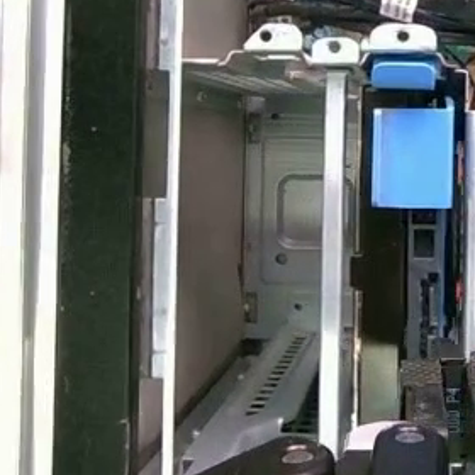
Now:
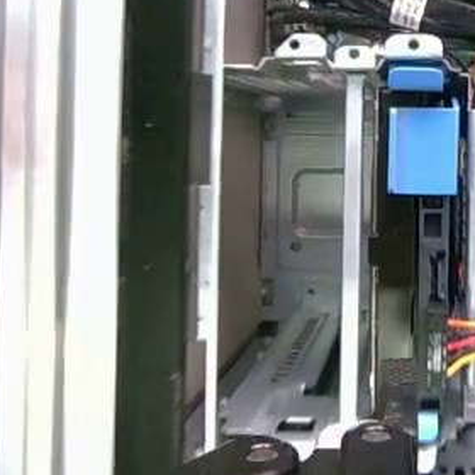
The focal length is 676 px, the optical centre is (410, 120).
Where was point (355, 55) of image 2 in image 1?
[335, 48]
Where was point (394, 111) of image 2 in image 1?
[378, 112]
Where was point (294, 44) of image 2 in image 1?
[265, 36]
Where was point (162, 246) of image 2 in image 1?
[109, 269]
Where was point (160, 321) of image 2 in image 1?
[107, 356]
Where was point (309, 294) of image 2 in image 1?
[296, 310]
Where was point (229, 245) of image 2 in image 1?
[204, 259]
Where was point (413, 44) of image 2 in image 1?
[402, 36]
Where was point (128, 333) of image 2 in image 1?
[69, 370]
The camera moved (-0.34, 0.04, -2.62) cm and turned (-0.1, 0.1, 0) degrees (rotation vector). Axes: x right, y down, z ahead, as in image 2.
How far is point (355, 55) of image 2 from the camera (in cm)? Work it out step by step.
Match in image 1: (335, 48)
Lens distortion: small
Without the rotation = (335, 48) rotated by (0.1, -0.1, 0) degrees = (334, 47)
Disparity in x = 334 - 355 = -21 px
Pixels from centre = 334 - 410 = -76 px
Depth = (focal length * move right - pixels from centre * move ahead) / disparity = (676 * (-0.34) - (-76) * (-2.62)) / (-21) = (-229.84 - 199.12) / (-21) = -428.96 / (-21) = 20.4 cm
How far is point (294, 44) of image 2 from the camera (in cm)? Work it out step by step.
Match in image 1: (265, 36)
Lens distortion: small
Without the rotation = (265, 36) rotated by (0.1, -0.1, 0) degrees = (264, 35)
Disparity in x = 264 - 294 = -30 px
Pixels from centre = 264 - 410 = -146 px
Depth = (focal length * move right - pixels from centre * move ahead) / disparity = (676 * (-0.34) - (-146) * (-2.62)) / (-30) = (-229.84 - 382.52) / (-30) = -612.36 / (-30) = 20.4 cm
